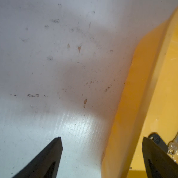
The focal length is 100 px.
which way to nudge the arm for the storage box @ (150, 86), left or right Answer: Right.
